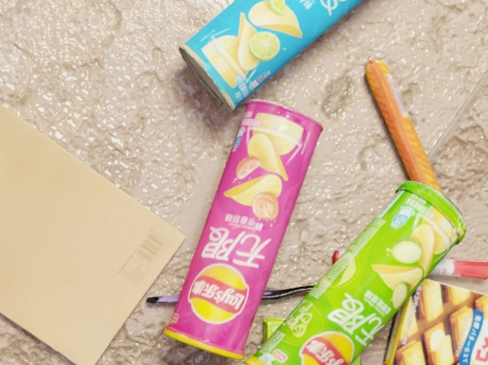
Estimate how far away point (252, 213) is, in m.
0.704
